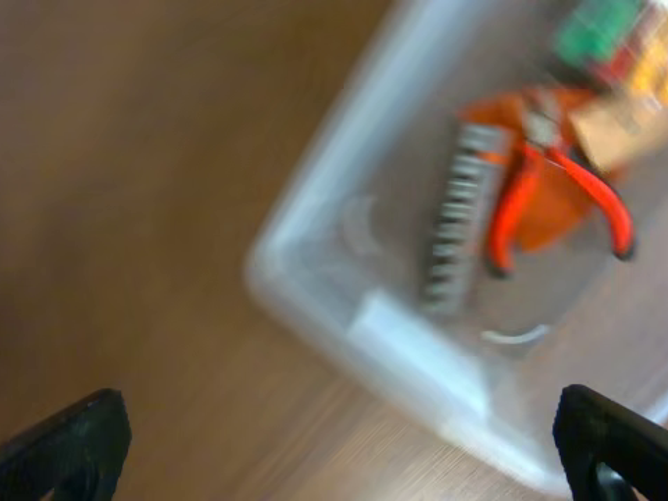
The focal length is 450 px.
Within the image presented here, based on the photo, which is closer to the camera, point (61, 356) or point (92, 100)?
point (92, 100)

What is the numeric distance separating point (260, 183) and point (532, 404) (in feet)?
0.774

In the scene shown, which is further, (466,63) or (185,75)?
(185,75)

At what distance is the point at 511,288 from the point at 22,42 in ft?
1.235

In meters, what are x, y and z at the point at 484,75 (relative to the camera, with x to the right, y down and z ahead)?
(0.090, -0.104, 0.267)

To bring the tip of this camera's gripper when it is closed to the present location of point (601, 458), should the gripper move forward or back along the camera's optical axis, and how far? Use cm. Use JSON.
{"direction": "back", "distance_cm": 1.7}

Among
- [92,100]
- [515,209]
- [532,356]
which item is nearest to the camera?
[515,209]

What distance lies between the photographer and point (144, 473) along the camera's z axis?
37.0cm

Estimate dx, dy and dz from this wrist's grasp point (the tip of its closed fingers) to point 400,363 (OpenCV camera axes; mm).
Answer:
(32, 23, 132)

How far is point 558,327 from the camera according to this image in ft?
0.942

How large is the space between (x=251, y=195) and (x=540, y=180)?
0.184 m

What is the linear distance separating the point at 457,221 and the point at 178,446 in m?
0.275

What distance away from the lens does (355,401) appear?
32.3 cm

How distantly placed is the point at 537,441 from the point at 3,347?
419 millimetres

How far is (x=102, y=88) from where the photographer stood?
0.316 metres

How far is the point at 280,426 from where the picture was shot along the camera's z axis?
0.338 metres

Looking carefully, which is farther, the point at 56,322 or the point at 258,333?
the point at 56,322

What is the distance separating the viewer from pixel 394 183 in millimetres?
289

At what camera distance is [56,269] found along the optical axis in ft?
1.148

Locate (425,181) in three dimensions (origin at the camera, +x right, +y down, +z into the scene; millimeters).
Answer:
(58, -44, 285)

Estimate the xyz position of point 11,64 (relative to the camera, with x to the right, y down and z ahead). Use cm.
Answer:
(-23.0, -13.3, 32.6)

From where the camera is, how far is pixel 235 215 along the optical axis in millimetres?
314

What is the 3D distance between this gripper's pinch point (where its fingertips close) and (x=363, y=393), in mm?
236

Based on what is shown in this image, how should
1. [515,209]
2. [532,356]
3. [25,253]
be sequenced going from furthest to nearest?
[25,253] → [532,356] → [515,209]

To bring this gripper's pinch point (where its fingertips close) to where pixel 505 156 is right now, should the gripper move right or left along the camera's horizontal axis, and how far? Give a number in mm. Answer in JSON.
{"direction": "right", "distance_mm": 97}

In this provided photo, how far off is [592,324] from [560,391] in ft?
0.163

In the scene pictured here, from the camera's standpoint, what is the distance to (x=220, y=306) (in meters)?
0.329
